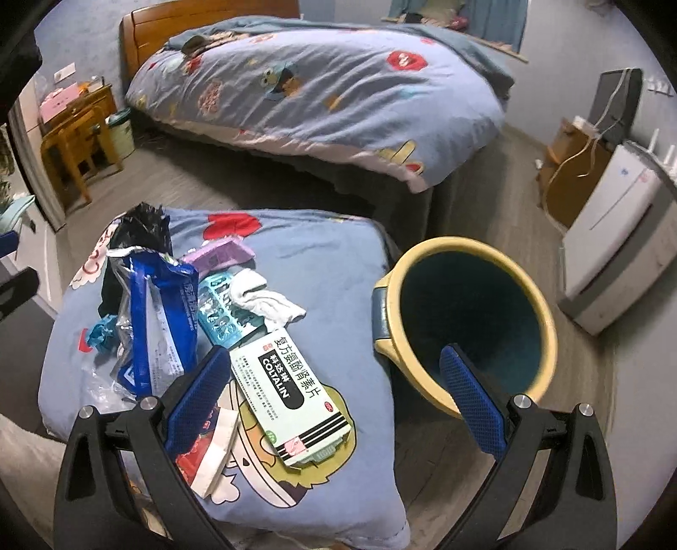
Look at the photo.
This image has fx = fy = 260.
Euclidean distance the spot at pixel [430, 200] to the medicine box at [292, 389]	416 millimetres
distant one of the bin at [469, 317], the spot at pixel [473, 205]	the spot at pixel [473, 205]
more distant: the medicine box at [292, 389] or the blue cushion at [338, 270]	the blue cushion
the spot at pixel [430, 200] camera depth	466 millimetres
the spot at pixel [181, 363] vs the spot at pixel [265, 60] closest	the spot at pixel [181, 363]
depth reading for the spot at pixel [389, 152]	331 millimetres
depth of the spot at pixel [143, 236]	227 millimetres
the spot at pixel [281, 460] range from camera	196 millimetres
